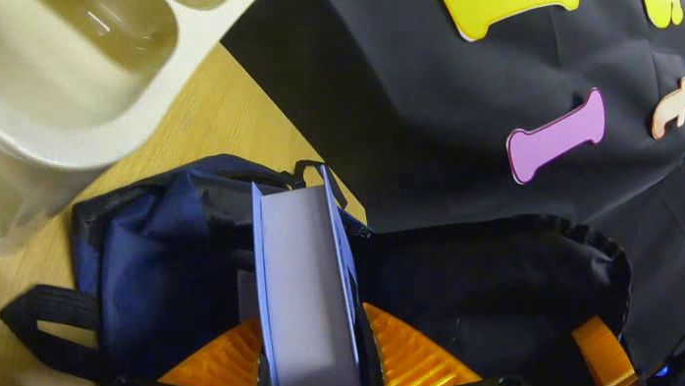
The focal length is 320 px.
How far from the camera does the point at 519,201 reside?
25.64 inches

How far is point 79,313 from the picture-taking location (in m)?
0.117

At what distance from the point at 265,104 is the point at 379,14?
0.245m

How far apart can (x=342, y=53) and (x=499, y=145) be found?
14.22 inches

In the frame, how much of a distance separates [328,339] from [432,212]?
661 mm

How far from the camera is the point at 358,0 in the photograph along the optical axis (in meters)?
0.369

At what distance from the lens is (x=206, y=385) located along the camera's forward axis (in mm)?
72

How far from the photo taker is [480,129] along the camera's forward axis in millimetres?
536

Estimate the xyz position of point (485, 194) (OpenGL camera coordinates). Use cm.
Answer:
(32.5, -0.7, -65.5)

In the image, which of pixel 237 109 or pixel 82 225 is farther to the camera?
pixel 237 109

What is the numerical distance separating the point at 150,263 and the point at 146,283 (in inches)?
0.58

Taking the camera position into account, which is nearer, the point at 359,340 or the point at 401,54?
the point at 359,340

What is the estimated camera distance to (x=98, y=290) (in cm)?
13.3

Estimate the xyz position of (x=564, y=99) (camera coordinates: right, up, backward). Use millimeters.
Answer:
(458, 208, -488)

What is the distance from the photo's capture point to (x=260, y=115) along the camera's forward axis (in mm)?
453

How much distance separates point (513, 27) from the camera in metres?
0.405
